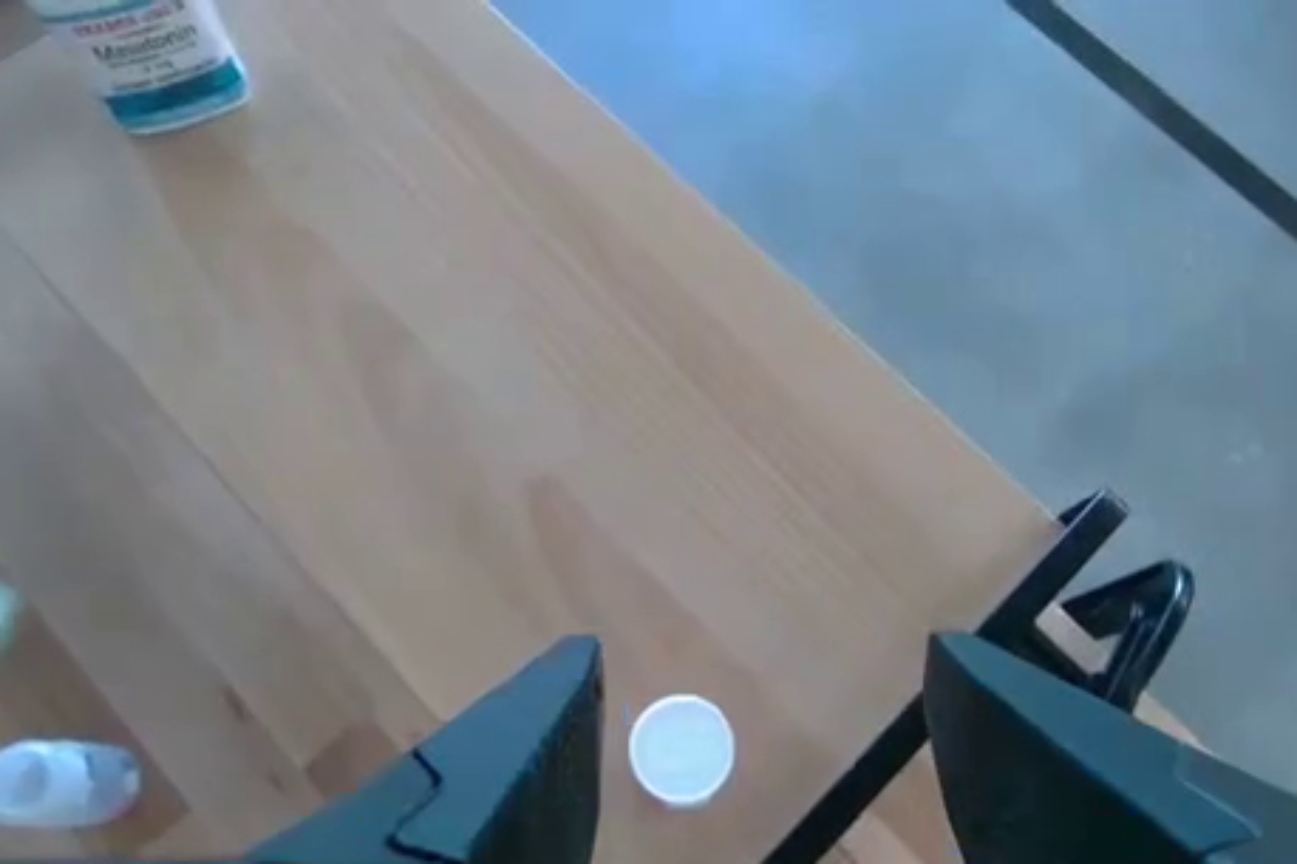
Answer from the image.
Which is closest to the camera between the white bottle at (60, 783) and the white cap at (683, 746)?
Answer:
The closer one is the white cap.
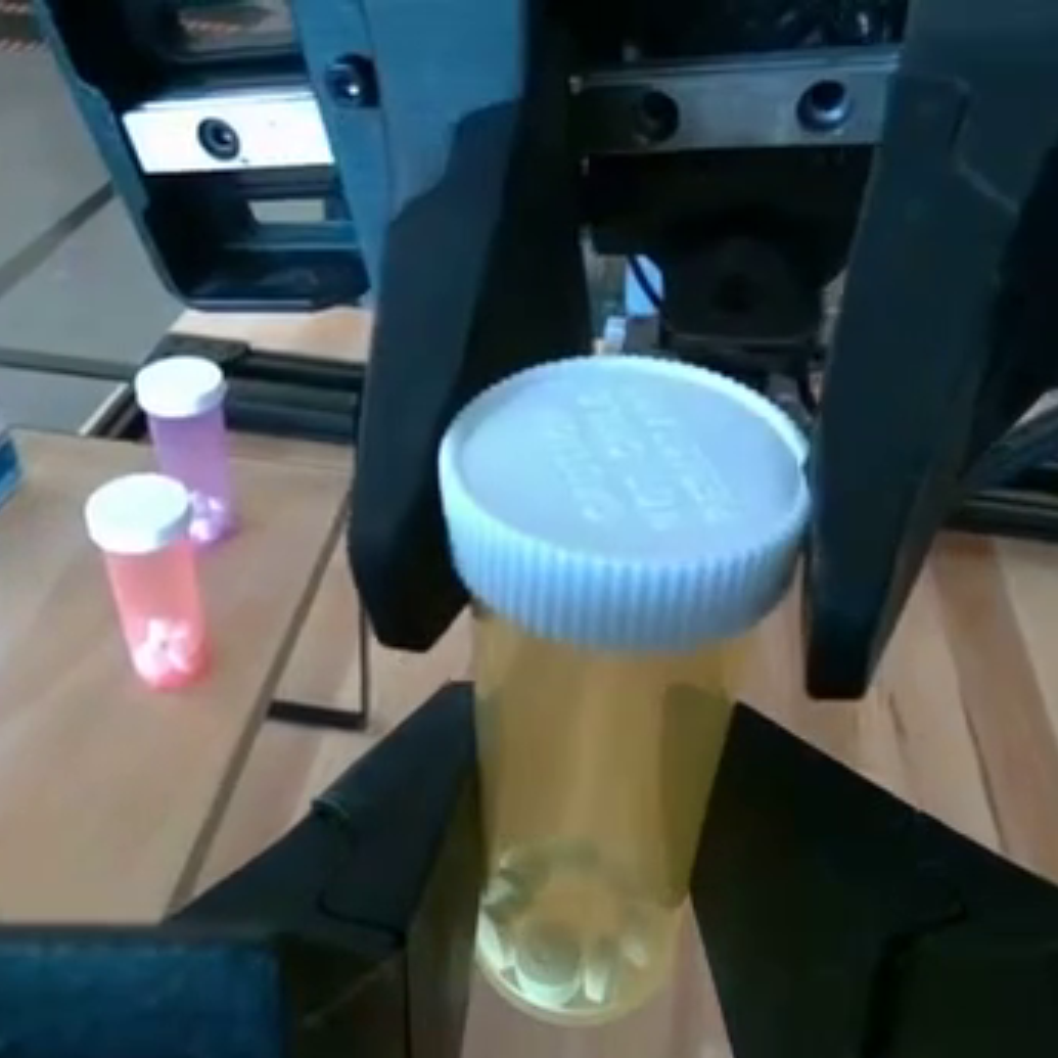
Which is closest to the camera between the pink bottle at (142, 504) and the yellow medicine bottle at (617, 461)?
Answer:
The closer one is the yellow medicine bottle.
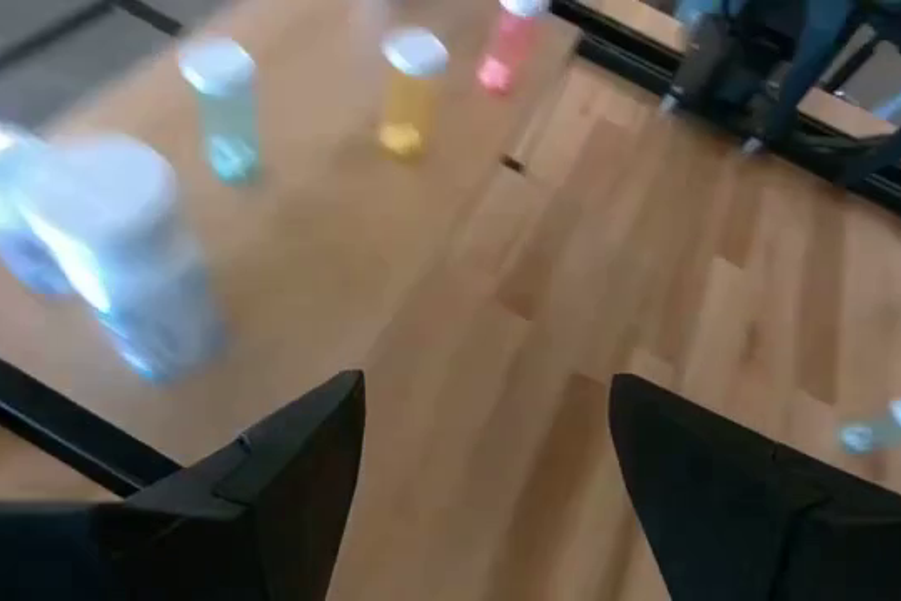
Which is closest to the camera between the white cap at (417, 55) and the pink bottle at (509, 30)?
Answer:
The closer one is the white cap.
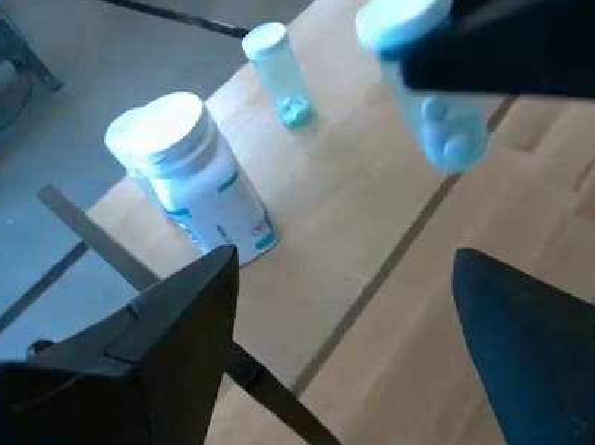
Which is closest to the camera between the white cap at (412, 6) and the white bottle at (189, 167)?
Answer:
The closer one is the white cap.
